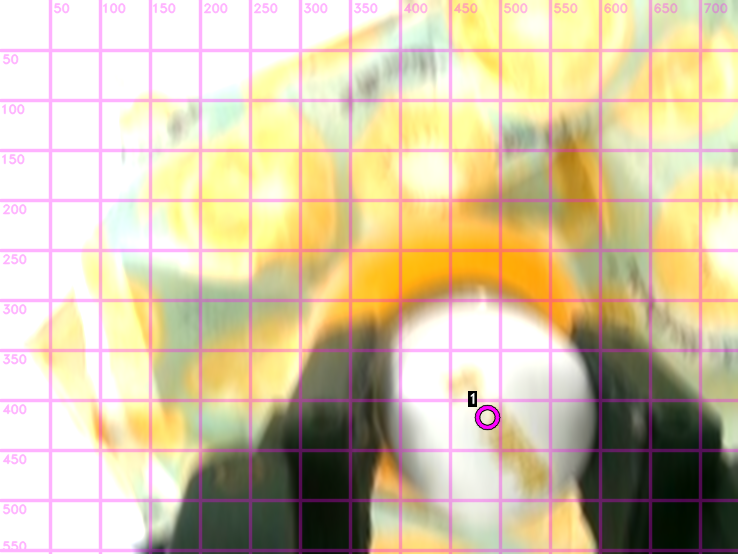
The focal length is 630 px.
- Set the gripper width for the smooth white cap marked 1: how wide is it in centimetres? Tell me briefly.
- Just about 3.1 centimeters.
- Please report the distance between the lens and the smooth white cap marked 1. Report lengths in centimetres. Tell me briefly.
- Roughly 8.8 centimeters.
